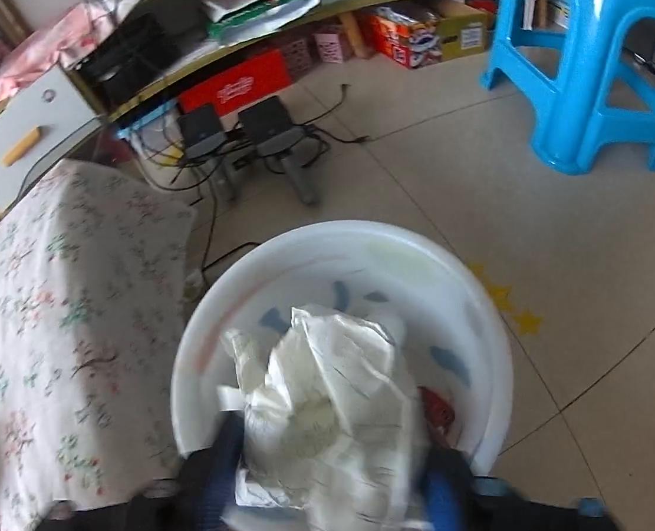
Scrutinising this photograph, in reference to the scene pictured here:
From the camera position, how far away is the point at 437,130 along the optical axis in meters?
0.706

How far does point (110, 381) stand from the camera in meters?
0.210

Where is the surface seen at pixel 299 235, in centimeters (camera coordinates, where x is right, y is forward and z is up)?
(-1.7, 22.4, 1.9)

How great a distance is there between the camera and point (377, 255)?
0.751 feet

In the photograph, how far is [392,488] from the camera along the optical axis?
0.082 m

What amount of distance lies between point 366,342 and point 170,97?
899mm

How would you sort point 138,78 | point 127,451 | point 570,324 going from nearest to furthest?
point 127,451 < point 570,324 < point 138,78

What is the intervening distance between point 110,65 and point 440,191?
72.7 cm

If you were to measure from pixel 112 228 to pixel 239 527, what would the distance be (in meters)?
0.341

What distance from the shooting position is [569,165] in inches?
23.19

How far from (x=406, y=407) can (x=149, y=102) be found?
2.981 ft

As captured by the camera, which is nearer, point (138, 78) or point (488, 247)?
point (488, 247)

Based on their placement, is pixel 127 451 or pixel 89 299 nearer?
pixel 127 451

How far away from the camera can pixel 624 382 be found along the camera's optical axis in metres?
0.388

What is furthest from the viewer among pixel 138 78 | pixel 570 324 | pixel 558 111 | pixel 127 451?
pixel 138 78

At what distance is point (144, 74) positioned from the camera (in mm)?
653

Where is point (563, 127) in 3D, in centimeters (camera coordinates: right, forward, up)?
(43.6, 54.7, 28.1)

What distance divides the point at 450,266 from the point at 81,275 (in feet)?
0.933

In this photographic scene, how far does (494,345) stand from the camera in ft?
0.531

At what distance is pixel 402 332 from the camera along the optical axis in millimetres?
283

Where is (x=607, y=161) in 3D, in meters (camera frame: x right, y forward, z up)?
(0.604, 0.601, 0.261)

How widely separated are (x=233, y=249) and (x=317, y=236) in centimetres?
44.8
